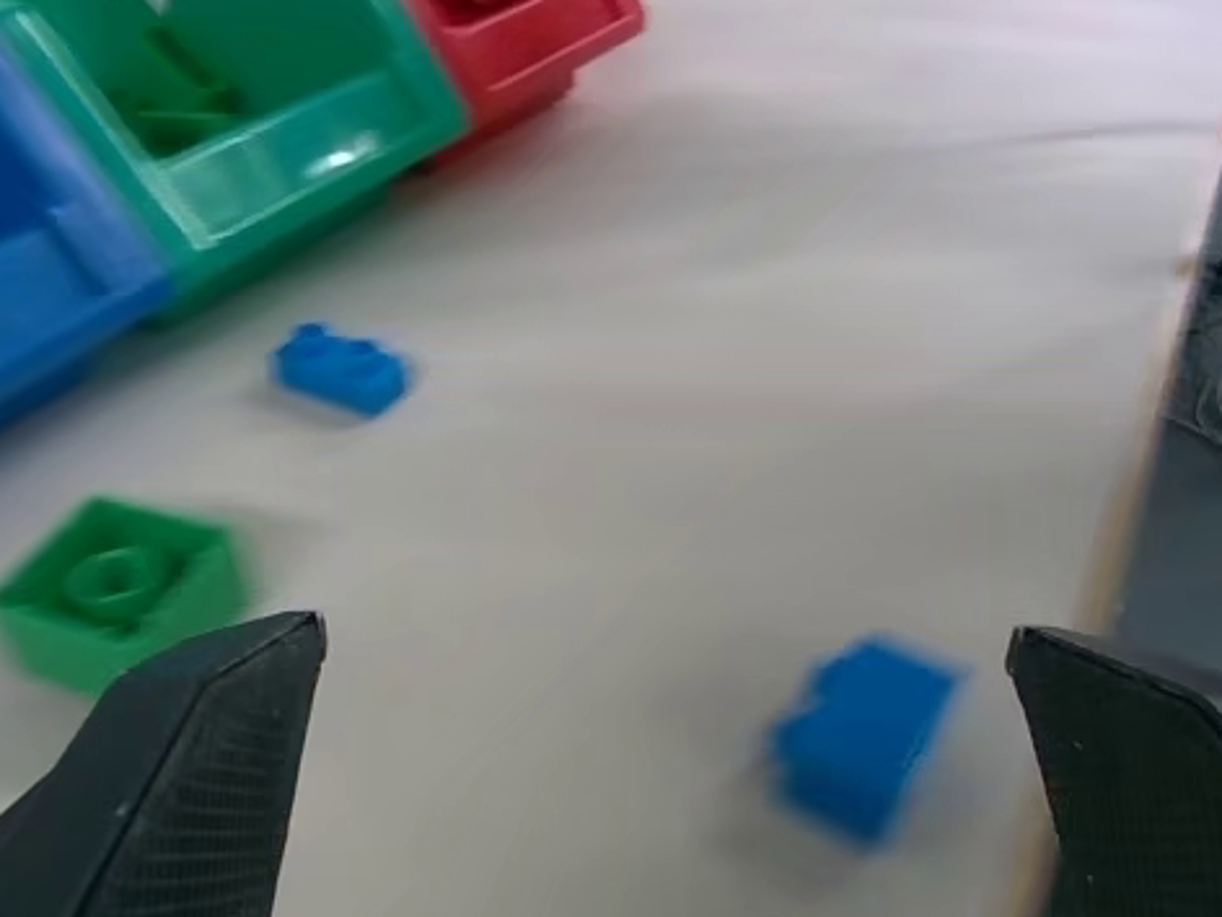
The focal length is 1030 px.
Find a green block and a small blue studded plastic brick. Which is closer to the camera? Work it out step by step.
Green block: at (133, 578), depth ≈ 18.0 cm
Small blue studded plastic brick: at (345, 371), depth ≈ 24.4 cm
Compare the depths: 18.0 < 24.4
Closer: green block
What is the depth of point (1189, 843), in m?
0.073
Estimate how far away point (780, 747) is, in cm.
16.1
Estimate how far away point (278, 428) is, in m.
0.239
